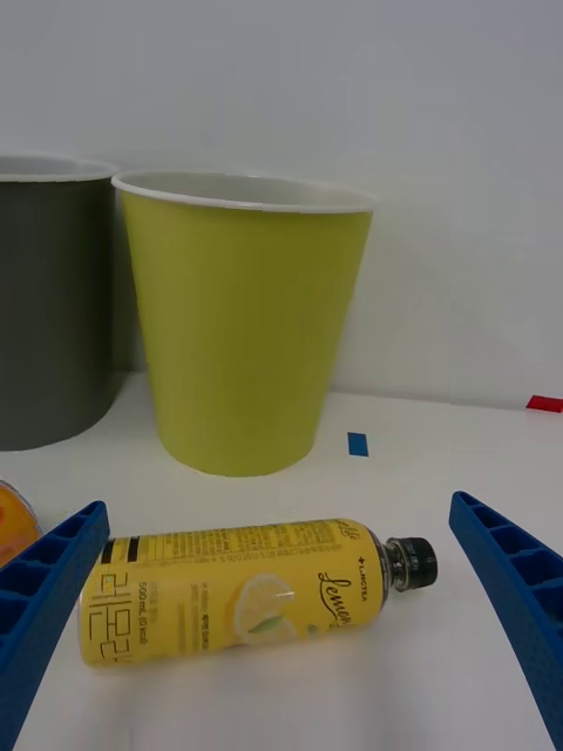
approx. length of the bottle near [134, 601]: 20.7 cm
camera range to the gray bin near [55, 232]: 33.4 cm
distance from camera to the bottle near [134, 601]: 22.8 cm
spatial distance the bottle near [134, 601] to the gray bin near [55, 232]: 25.8 cm
